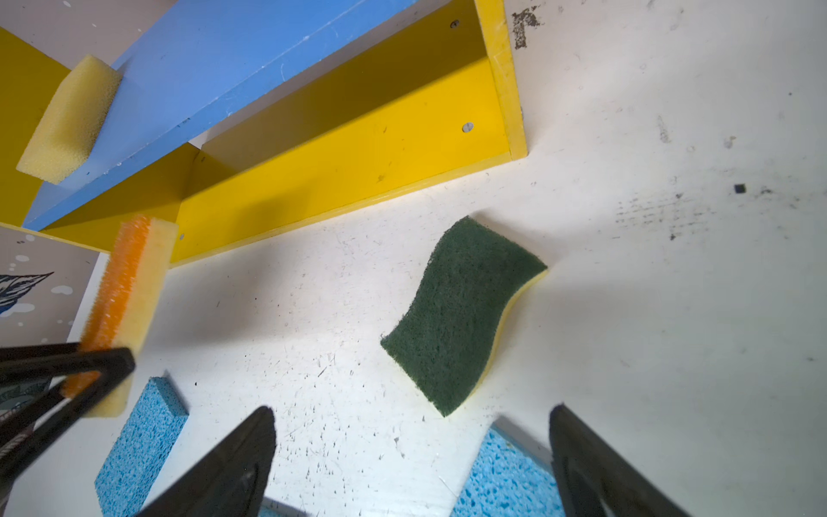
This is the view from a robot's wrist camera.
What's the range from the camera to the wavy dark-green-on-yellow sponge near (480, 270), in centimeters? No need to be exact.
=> ~20 centimeters
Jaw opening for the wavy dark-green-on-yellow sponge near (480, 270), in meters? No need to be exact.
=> ~0.06 meters
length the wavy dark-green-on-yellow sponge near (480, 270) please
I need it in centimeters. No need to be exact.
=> ~11 centimeters
